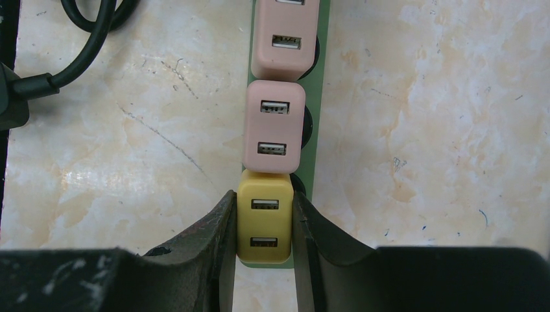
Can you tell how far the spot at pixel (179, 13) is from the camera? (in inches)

The camera sees the spot at pixel (179, 13) at a depth of 7.0 inches.

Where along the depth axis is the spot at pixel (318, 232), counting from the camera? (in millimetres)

The spot at pixel (318, 232) appears at a camera distance of 89 millimetres.

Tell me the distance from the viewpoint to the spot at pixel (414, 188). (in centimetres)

The z-distance from the camera to the spot at pixel (414, 188) is 22.6 centimetres.

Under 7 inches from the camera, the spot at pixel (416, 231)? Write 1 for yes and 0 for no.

0

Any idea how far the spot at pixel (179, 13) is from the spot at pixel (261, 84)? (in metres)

A string stretched from the spot at pixel (179, 13) to the spot at pixel (261, 84) would measure 0.102 metres.

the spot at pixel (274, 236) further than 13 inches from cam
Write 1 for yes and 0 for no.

0

